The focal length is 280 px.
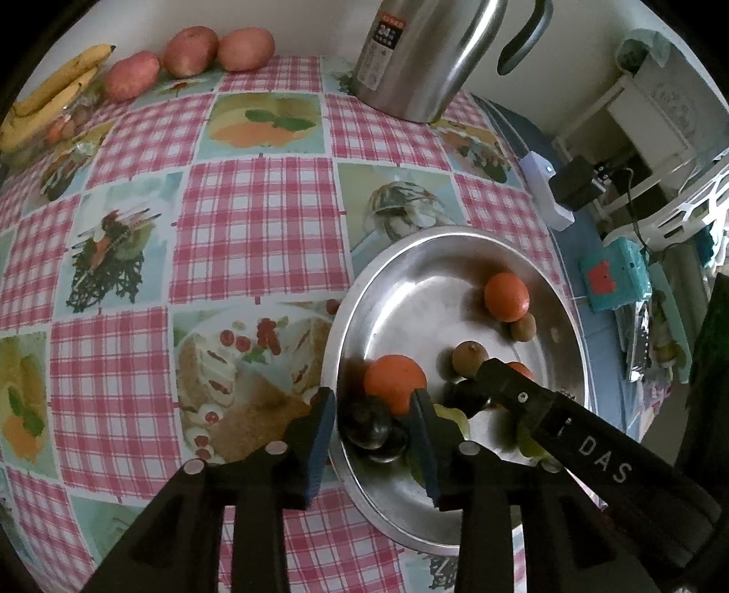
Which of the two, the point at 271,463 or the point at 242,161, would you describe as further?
the point at 242,161

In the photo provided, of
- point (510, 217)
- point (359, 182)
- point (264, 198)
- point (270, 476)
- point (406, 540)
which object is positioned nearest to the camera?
point (270, 476)

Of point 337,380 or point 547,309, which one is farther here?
point 547,309

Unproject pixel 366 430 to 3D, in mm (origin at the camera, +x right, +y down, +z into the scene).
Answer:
(-1, 53, 129)

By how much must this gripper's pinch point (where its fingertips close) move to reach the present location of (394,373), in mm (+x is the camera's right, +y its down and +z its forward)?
(14, -6, 19)

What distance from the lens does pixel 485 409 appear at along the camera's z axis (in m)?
0.192

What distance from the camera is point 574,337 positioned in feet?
0.670

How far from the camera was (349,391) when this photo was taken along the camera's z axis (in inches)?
6.06

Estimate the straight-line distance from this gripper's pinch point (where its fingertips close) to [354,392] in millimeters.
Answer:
29

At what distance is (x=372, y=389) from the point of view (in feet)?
0.488

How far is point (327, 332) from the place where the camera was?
0.173m

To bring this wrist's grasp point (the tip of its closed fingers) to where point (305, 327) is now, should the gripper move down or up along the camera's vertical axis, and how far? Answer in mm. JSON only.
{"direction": "up", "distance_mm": 31}

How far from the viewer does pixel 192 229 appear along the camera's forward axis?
0.523 ft

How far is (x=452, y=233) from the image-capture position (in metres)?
0.181

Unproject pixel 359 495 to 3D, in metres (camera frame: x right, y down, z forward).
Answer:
(-0.005, 0.088, 0.122)

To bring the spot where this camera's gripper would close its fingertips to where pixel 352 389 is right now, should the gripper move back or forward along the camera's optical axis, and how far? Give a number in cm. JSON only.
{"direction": "forward", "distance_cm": 2.5}

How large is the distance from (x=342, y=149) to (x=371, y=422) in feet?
0.723

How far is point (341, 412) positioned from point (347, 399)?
0.014 m

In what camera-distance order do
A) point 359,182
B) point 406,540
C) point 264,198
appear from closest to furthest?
point 406,540
point 264,198
point 359,182

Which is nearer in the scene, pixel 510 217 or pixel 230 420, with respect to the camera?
pixel 230 420

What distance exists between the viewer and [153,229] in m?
0.150

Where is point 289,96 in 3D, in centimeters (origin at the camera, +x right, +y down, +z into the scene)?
(-8.5, -24.0, 21.8)

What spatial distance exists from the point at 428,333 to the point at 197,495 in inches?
6.67

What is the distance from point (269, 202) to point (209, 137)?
102 mm

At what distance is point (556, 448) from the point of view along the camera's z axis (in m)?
0.068

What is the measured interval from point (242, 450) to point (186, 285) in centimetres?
10.8
